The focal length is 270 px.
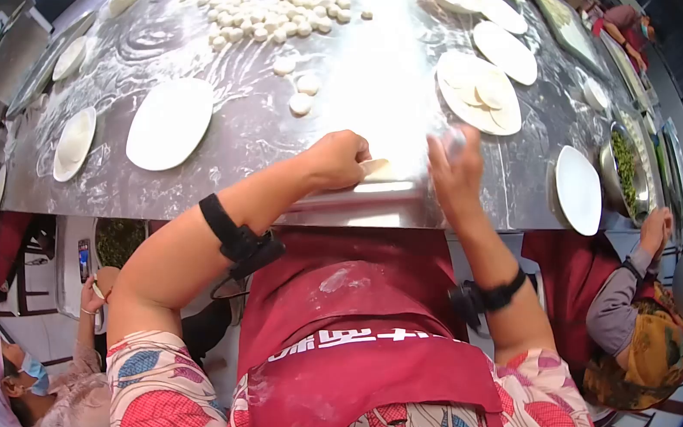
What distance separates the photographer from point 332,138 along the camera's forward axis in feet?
0.944

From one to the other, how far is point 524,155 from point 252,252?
19.62 inches

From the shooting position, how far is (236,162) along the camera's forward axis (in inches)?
14.85

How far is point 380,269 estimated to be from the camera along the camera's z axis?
447 mm

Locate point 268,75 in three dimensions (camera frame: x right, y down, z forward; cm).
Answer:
(-12.5, -24.1, 40.3)

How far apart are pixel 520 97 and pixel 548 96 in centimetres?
12.0

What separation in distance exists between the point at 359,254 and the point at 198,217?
27.3 centimetres

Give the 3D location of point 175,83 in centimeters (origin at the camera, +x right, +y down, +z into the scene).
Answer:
(-30.9, -24.6, 38.0)

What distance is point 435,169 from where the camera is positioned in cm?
30.4

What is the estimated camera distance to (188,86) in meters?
0.374

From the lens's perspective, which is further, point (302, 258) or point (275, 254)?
point (302, 258)

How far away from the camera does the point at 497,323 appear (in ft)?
0.981

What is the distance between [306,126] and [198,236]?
25.1 centimetres

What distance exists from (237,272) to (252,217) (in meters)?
0.088

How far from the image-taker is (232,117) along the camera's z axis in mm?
387

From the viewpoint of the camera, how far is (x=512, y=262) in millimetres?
295

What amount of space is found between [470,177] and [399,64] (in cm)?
27.3

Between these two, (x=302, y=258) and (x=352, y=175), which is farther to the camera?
(x=302, y=258)

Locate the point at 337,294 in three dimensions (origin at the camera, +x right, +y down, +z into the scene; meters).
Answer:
(-0.005, 0.110, 0.351)

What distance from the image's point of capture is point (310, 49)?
420 mm
